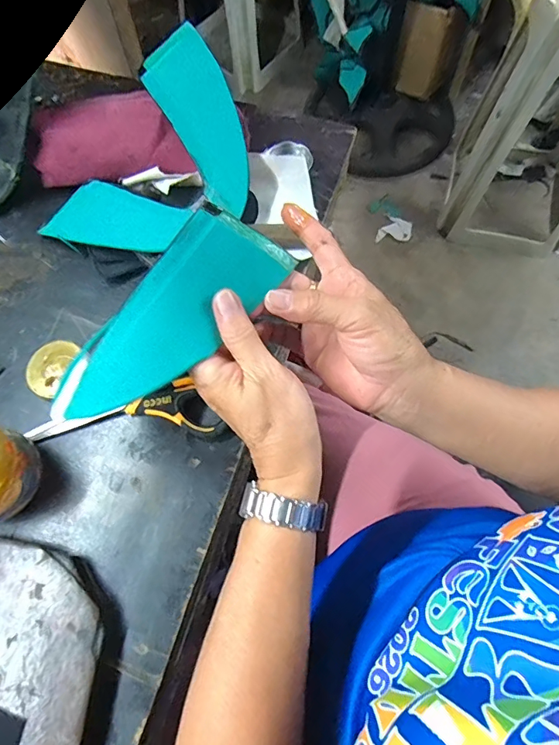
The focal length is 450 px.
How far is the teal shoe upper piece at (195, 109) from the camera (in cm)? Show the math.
Edge pixels: (153, 51), (243, 212)
Physical span ≈ 17.4 cm
Span in the image = √((243 − 153)² + (212 − 51)²) = 184 px
Distance = focal length × physical span ÷ span in the image = 450 × 17.4 ÷ 184 = 42.6 cm
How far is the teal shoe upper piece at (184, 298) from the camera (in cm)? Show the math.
Edge pixels: (239, 220), (74, 419)
Physical span ≈ 16.5 cm
Span in the image = √((239 − 74)² + (419 − 220)²) = 259 px
Distance = focal length × physical span ÷ span in the image = 450 × 16.5 ÷ 259 = 28.7 cm
